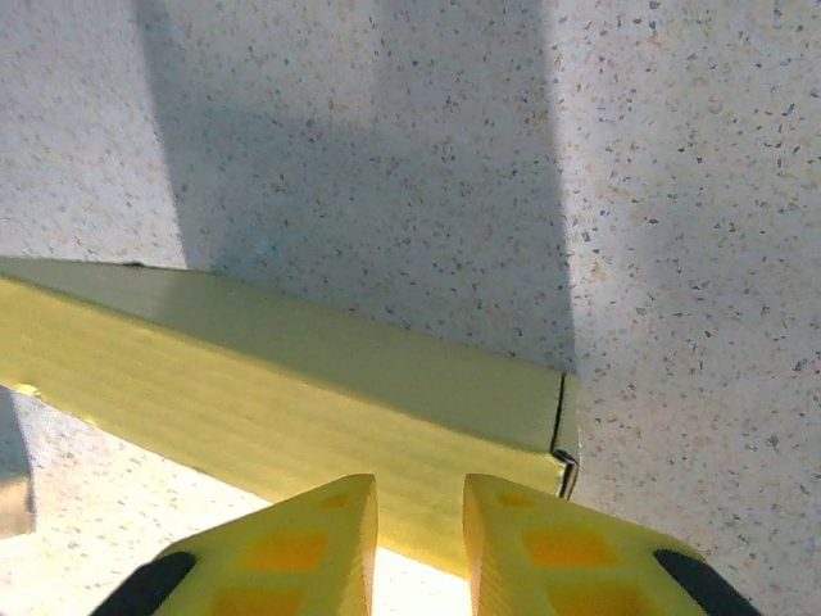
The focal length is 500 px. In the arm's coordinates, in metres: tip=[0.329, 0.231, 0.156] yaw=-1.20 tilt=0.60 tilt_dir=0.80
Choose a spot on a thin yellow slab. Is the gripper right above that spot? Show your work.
Thin yellow slab: pixel (277, 394)
Spot straight below the gripper: (442, 476)
Gap right in the image: about -0.043 m
Gap up in the image: about 0.018 m
Image right, in the arm's axes = (cos(yaw), sin(yaw)) = (cos(-1.20), sin(-1.20)) = (0.362, -0.932)
Image up, in the arm's axes = (-sin(yaw), cos(yaw)) = (0.932, 0.362)
Move = gap right * image right + gap up * image up = -0.043 * (0.362, -0.932) + 0.018 * (0.932, 0.362) = (0.001, 0.047) m
New position = tip + move = (0.329, 0.231) + (0.001, 0.047) = (0.330, 0.278) m
Length of the move = sqrt(0.001^2 + 0.047^2) = 0.047 m
Lined up (within 0.02 m)? 0.047 >= 0.02, so no
